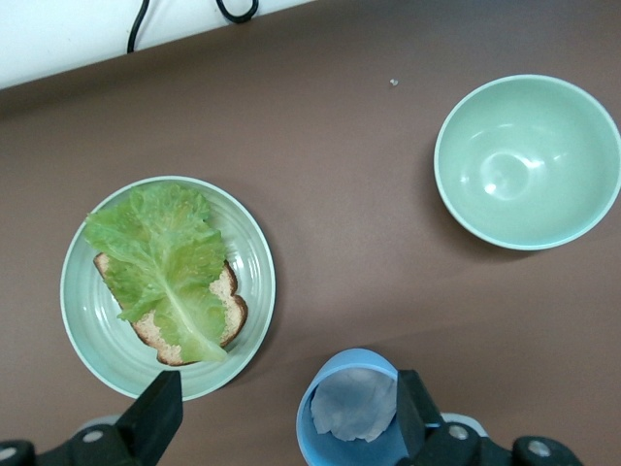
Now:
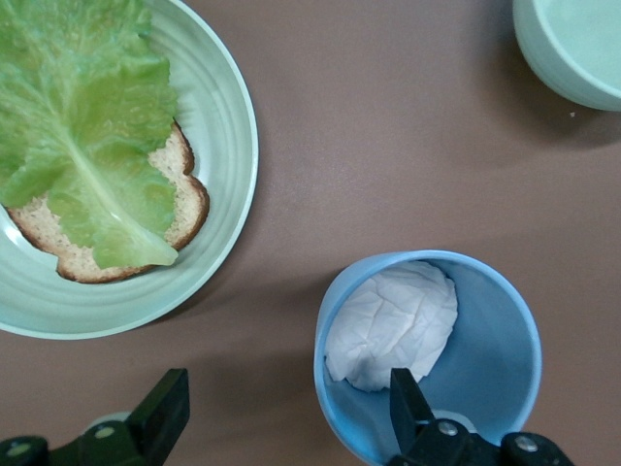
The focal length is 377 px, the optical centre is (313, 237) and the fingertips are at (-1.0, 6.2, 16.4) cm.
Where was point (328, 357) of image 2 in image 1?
[318, 417]
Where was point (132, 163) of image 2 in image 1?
[200, 292]
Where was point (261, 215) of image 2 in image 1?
[281, 316]
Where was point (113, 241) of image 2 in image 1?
[190, 346]
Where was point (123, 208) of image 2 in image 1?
[195, 325]
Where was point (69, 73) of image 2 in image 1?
[166, 246]
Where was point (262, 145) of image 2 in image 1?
[279, 271]
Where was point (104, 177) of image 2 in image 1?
[184, 304]
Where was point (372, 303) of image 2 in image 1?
[346, 382]
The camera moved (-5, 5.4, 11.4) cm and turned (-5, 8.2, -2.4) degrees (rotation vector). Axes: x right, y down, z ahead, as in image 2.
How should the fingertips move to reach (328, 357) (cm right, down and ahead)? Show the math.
In image 1: (318, 417)
Lens distortion: small
With the camera's turn undone = (318, 417) rotated by (5, -8.2, 2.4) degrees = (258, 379)
Shift in x = 258 - 328 = -70 px
Pixels from centre = 258 - 313 = -55 px
Depth = (focal length · move right - pixels from centre · move ahead) / shift = (377 · (-5) - (-55) · 11.4) / (-70) = (-1885 - (-627)) / (-70) = -1258 / (-70) = 18.0 cm
Right of the camera = (x - centre x) · depth / focal length = (328 - 313) · 18.0 / 377 = 0.7 cm
Down from the camera = (y - centre y) · depth / focal length = (357 - 237) · 18.0 / 377 = 5.7 cm
From the fingertips = (right, down, depth) - fingertips = (0.7, 5.7, 18.0) - (-1.0, 6.2, 16.4) = (1.7, -0.5, 1.6) cm
Would the fingertips close on that exact spot? no
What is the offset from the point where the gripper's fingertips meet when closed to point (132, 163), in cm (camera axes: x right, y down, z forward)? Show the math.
In image 1: (200, 292)
Lens distortion: small
With the camera's turn undone = (200, 292) rotated by (5, -8.2, 2.4) degrees = (138, 255)
Shift in y = 255 - 163 = 92 px
Pixels from centre = 255 - 237 = 18 px
Depth = (focal length · move down - pixels from centre · move ahead) / shift = (377 · 5.4 - 18 · 11.4) / 92 = (2035.8 - 205.2) / 92 = 1830.6 / 92 = 19.9 cm
Right of the camera = (x - centre x) · depth / focal length = (132 - 313) · 19.9 / 377 = -9.6 cm
Down from the camera = (y - centre y) · depth / focal length = (163 - 237) · 19.9 / 377 = -3.9 cm
From the fingertips = (right, down, depth) - fingertips = (-9.6, -3.9, 19.9) - (-1.0, 6.2, 16.4) = (-8.6, -10.1, 3.5) cm
Would the fingertips close on that exact spot? no
